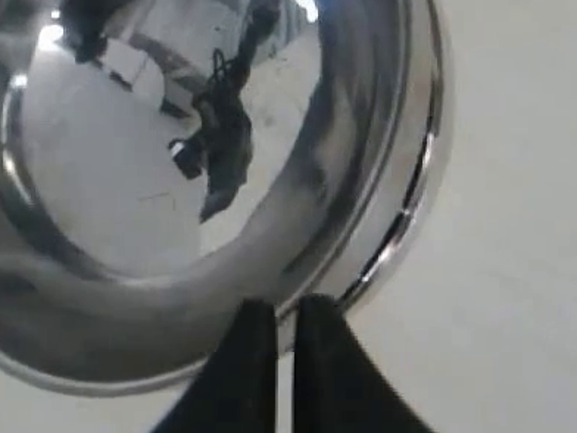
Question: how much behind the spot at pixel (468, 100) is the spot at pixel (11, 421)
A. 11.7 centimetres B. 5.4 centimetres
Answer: B

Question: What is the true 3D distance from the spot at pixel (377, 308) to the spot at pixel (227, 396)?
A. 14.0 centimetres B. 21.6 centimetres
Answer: A

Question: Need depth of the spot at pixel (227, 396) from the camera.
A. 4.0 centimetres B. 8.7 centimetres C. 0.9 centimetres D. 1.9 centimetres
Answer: B

